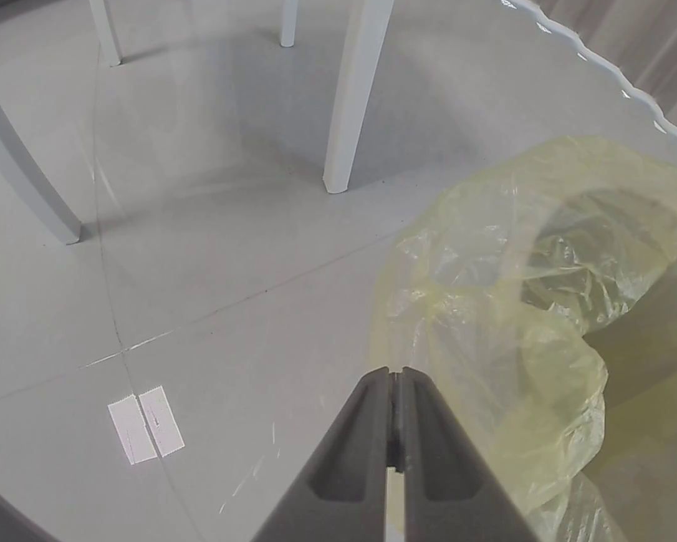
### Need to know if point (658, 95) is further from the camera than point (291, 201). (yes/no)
yes

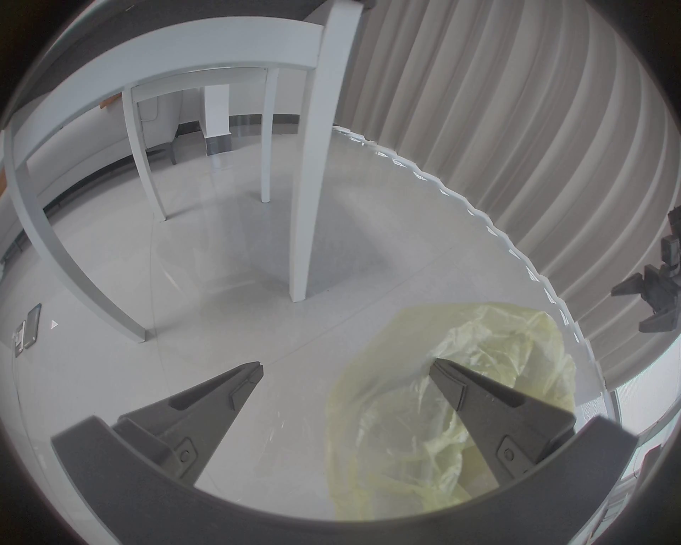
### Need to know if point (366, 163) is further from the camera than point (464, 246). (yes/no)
yes

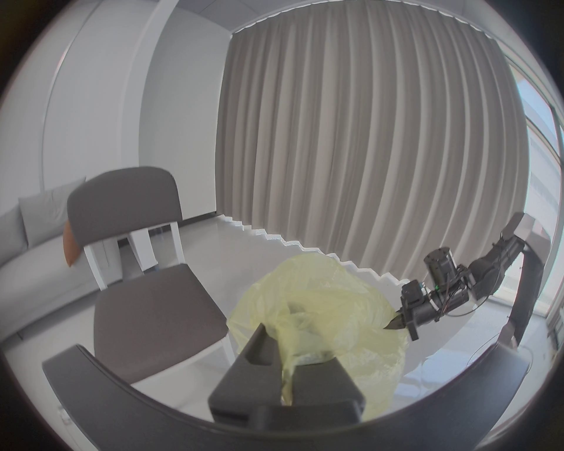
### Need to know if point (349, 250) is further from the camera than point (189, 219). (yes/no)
no

